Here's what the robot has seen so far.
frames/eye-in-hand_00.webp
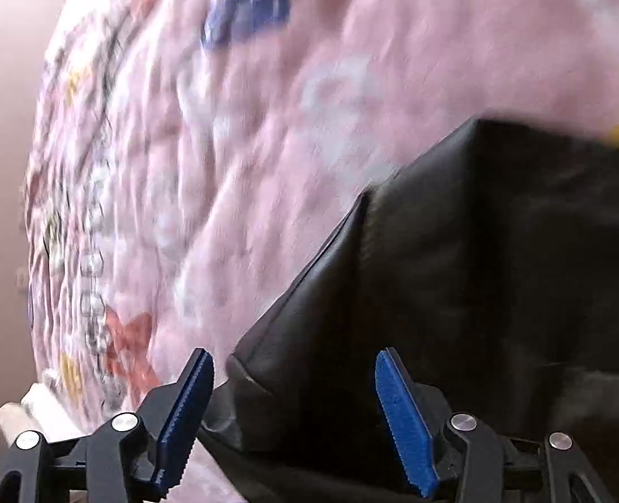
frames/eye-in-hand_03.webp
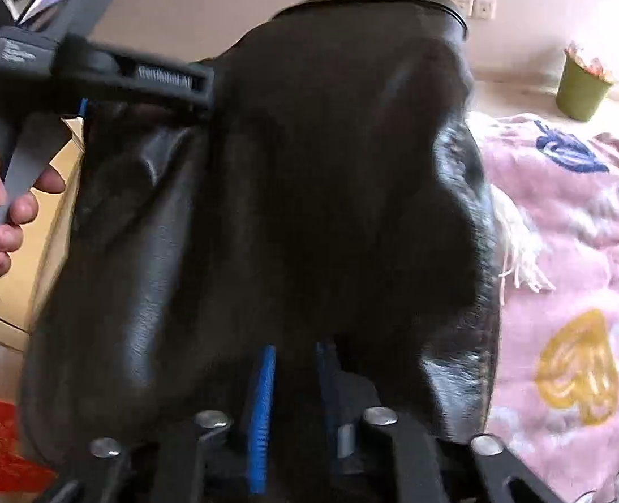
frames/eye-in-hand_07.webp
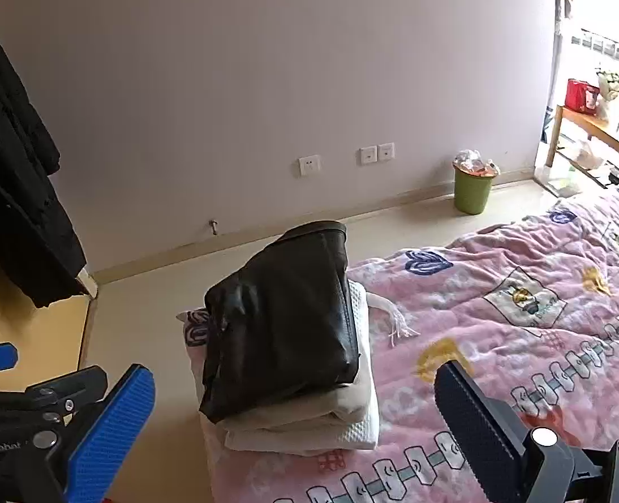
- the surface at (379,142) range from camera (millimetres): 1690
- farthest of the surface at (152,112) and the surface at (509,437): surface at (152,112)
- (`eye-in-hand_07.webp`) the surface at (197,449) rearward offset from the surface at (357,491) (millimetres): 532
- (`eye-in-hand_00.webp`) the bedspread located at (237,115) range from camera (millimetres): 287
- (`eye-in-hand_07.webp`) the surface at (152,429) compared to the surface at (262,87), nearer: surface at (152,429)
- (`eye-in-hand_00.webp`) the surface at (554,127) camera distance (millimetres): 155
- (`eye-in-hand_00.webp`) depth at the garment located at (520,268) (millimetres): 163
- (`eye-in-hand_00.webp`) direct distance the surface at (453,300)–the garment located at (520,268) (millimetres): 43
